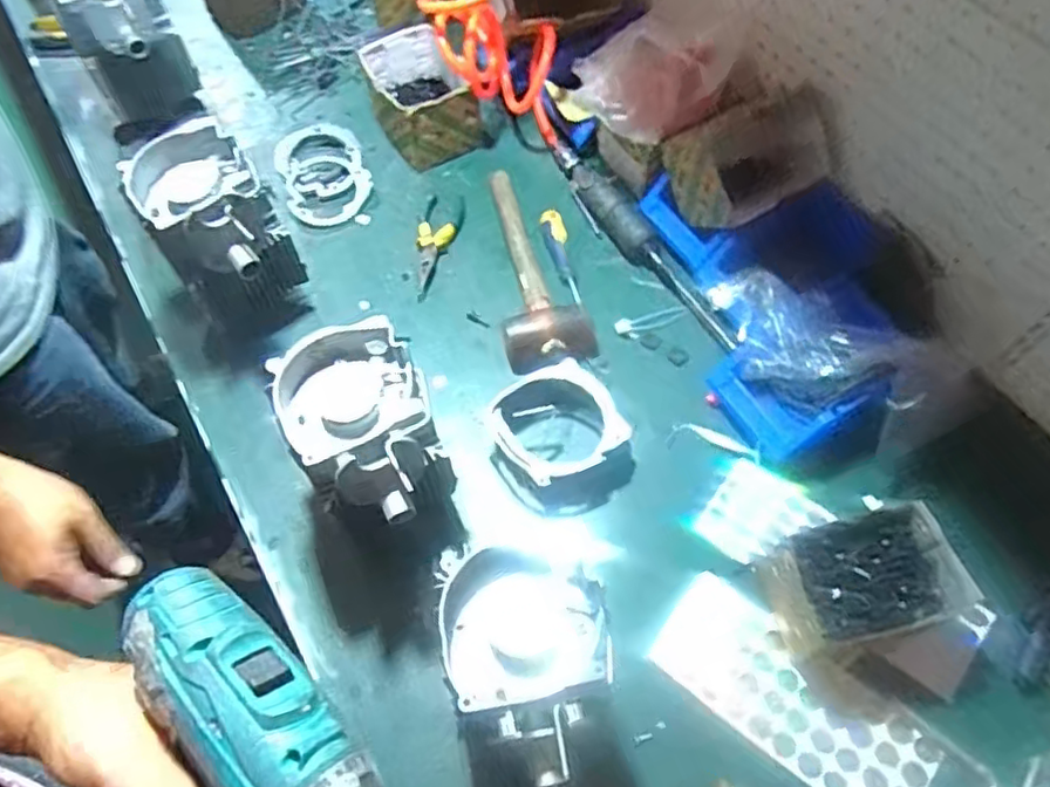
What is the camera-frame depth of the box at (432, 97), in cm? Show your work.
Edge pixels: (394, 31), (448, 161)
Actual size parallel to the image plane ≈ 18.8 cm
Size in the image = √((448 - 394)² + (161 - 31)²) = 141 px
Focal length ≈ 740 px
Depth = focal length · actual size / size in the image = 740 · 18.8 / 141 = 98.7 cm
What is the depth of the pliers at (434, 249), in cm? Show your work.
Edge pixels: (461, 196), (418, 297)
Actual size parallel to the image plane ≈ 13.6 cm
Size in the image = √((461 - 418)² + (297 - 196)²) = 110 px
Depth = focal length · actual size / size in the image = 740 · 13.6 / 110 = 91.5 cm
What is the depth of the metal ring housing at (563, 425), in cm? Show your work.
Edge pixels: (518, 376), (598, 506)
Actual size parallel to the image plane ≈ 16.1 cm
Size in the image = √((598 - 518)² + (506 - 376)²) = 153 px
Depth = focal length · actual size / size in the image = 740 · 16.1 / 153 = 77.9 cm
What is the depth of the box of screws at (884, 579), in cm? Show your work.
Edge pixels: (768, 607), (955, 552)
Actual size parallel to the image plane ≈ 17.4 cm
Size in the image = √((955 - 768)² + (607 - 552)²) = 195 px
Depth = focal length · actual size / size in the image = 740 · 17.4 / 195 = 66.0 cm
